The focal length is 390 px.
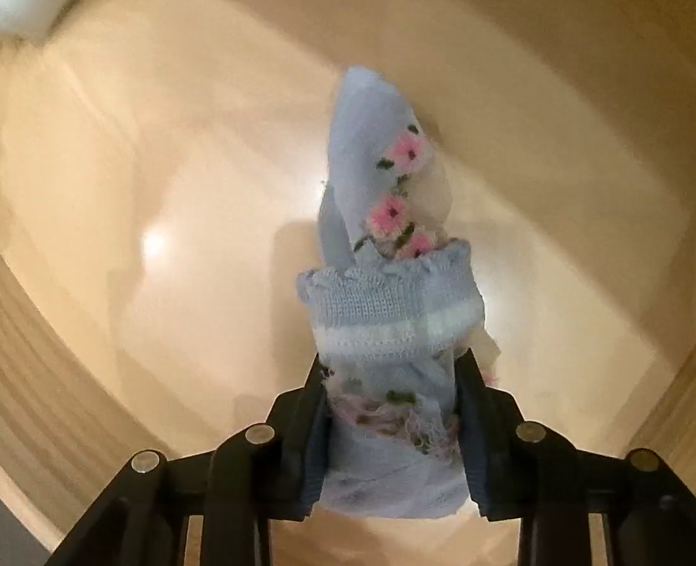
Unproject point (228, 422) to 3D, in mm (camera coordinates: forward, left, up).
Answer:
(140, 47, -54)

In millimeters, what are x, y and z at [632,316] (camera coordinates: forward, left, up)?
(123, -111, -14)

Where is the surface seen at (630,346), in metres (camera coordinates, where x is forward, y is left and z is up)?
(0.124, -0.112, -0.027)

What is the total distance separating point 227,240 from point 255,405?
61mm

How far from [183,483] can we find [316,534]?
106 millimetres

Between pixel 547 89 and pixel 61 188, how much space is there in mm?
207

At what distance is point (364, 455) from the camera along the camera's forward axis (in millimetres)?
90

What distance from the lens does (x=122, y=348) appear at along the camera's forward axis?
0.141 m

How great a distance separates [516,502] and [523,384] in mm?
75

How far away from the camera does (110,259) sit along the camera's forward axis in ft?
0.454

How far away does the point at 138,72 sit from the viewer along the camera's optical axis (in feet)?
0.428

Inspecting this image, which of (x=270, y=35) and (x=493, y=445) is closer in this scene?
(x=493, y=445)

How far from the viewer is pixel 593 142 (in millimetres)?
118

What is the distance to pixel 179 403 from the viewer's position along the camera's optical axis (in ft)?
0.463

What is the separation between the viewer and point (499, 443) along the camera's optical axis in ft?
0.240

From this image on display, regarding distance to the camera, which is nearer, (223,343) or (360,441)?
(360,441)

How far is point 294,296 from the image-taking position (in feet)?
0.436

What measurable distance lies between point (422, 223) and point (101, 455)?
0.596 ft

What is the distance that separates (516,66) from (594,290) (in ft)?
0.293

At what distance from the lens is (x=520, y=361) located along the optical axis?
0.421ft
